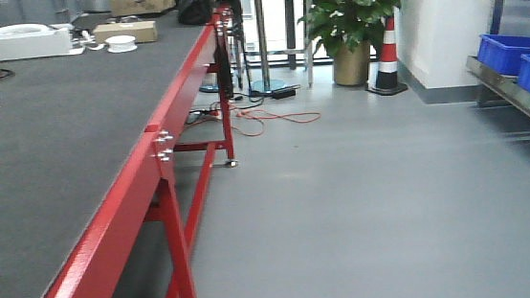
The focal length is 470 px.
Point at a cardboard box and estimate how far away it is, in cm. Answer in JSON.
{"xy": [143, 29], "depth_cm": 185.6}
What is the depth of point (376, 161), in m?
2.54
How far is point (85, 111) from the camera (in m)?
1.25
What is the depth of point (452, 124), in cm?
290.1
